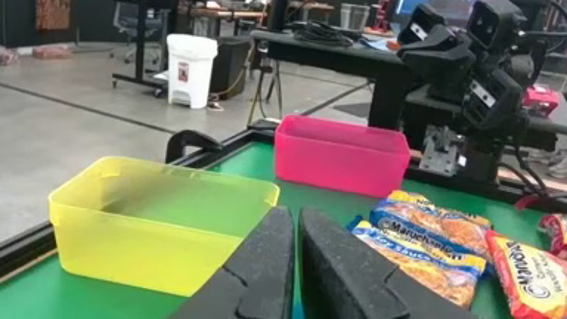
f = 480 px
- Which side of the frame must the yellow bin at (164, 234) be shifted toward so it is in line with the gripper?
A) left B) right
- B)
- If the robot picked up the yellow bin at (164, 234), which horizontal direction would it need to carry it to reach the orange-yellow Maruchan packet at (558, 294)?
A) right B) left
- A)
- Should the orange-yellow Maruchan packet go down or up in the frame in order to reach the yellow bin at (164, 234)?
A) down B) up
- B)
